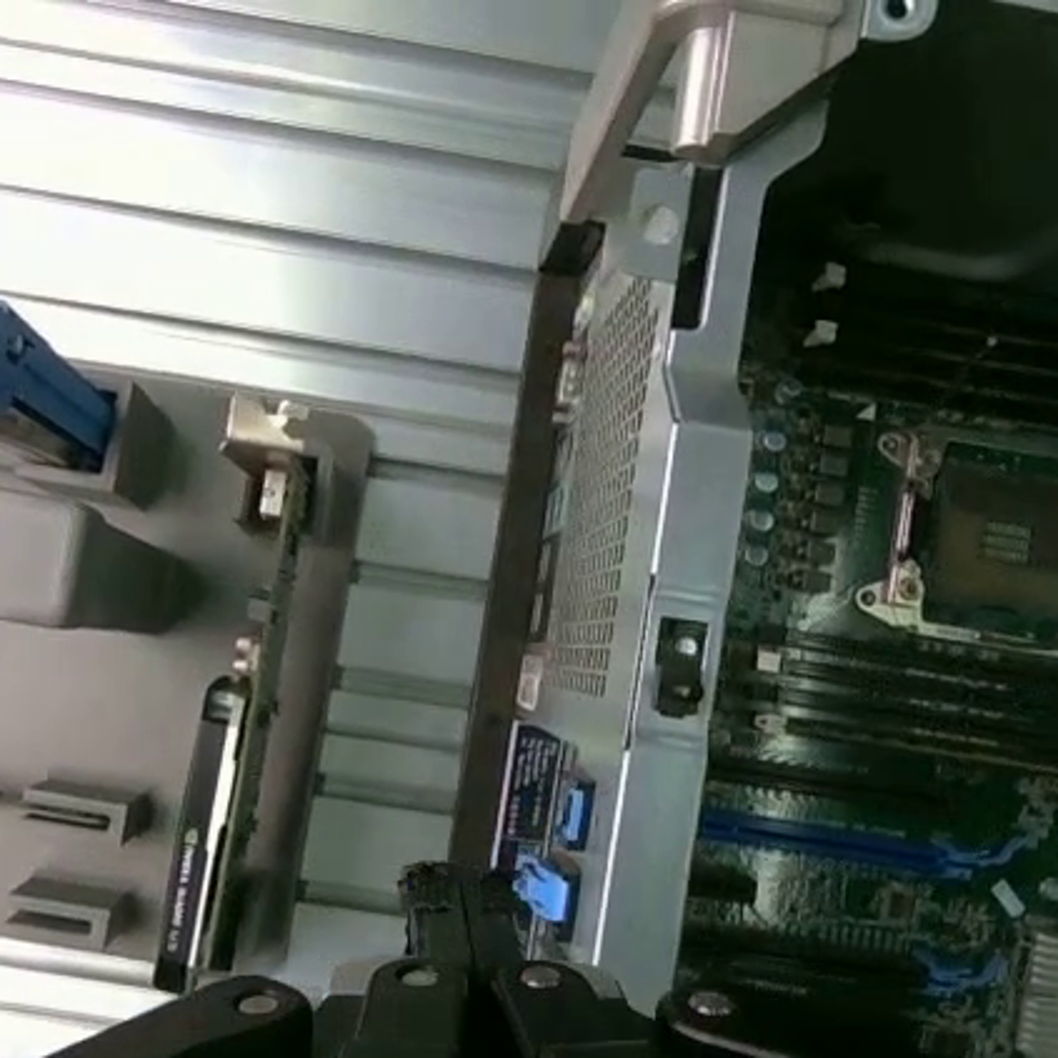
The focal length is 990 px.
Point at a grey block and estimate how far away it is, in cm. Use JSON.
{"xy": [43, 561], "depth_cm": 21.9}
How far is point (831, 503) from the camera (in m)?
0.35
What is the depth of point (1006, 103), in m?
0.25
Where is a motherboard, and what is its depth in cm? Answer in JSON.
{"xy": [954, 826], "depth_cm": 34.8}
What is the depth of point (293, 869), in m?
0.36
